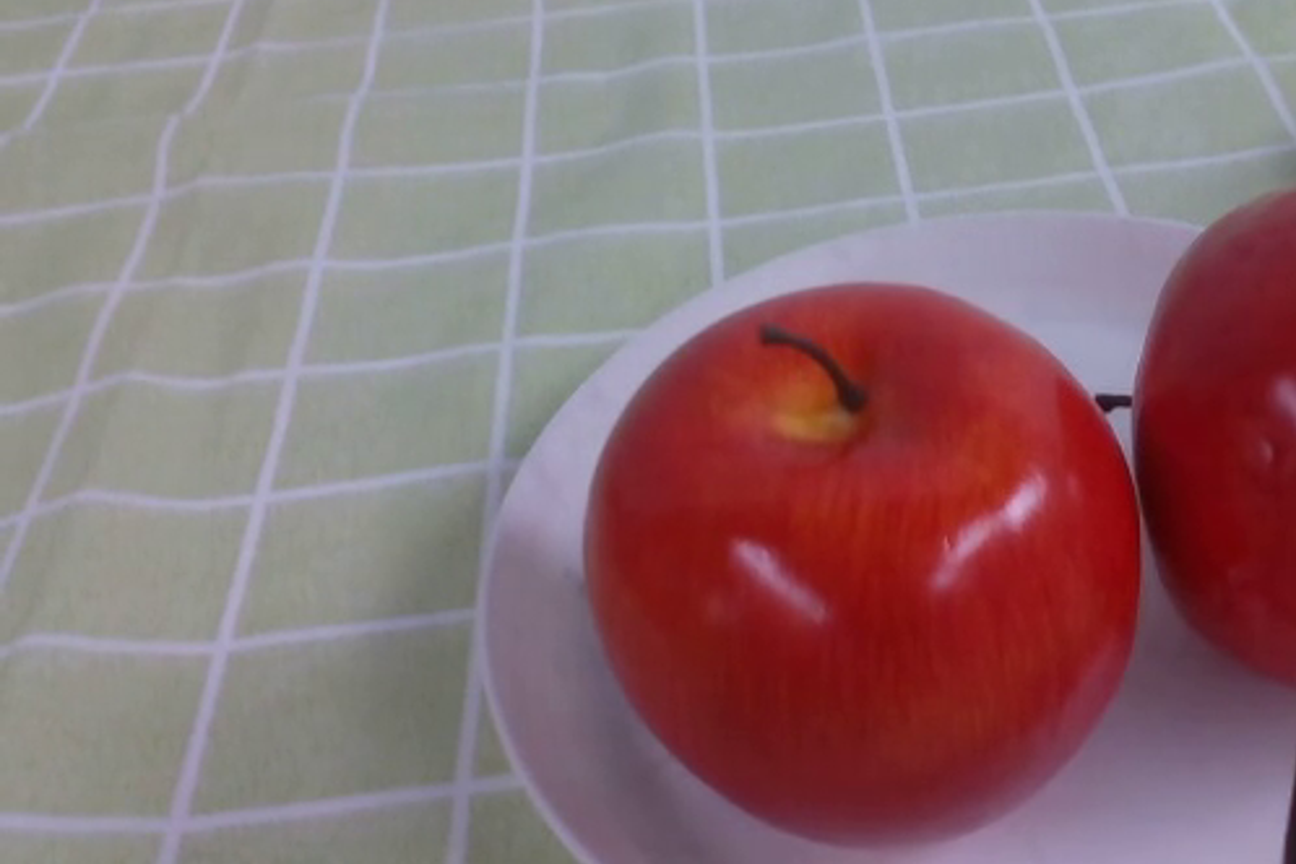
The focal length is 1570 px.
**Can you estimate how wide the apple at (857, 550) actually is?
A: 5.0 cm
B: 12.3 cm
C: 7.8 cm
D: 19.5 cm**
C

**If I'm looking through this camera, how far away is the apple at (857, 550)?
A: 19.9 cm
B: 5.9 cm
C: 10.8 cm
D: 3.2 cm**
A

